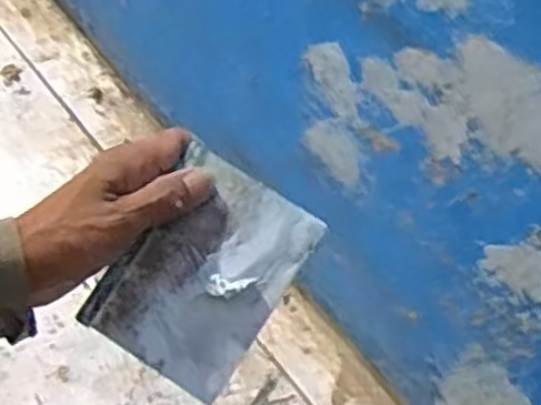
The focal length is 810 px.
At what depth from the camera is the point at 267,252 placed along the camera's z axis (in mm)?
451

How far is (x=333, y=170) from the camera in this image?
69.6 cm

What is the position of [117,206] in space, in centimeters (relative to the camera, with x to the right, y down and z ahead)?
(-8.0, 0.2, 42.4)

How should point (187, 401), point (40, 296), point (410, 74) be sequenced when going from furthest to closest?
point (187, 401) → point (410, 74) → point (40, 296)

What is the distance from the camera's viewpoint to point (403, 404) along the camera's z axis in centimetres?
79.5

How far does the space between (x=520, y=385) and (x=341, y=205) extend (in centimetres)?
21.6

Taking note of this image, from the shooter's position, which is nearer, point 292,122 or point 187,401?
point 292,122

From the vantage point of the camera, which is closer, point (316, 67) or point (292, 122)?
point (316, 67)

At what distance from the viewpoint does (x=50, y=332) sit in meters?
0.83

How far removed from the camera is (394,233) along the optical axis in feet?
2.18

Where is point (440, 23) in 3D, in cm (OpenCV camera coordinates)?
(10.5, -11.0, 49.9)

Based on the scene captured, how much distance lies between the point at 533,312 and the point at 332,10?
259mm

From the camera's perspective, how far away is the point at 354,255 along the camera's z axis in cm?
74.8

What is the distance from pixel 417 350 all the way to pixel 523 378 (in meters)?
0.14

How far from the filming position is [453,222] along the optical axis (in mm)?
582

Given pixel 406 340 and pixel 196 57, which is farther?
pixel 196 57

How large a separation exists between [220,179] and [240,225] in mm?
29

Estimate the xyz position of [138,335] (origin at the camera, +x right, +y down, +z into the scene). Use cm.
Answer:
(-7.3, 7.4, 45.0)

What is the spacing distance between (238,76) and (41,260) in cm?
36.5

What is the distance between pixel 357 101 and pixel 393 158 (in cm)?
5.2

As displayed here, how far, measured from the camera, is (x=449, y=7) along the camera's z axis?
487mm

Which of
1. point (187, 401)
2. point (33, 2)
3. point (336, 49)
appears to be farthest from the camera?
point (33, 2)

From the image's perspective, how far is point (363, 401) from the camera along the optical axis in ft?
2.61
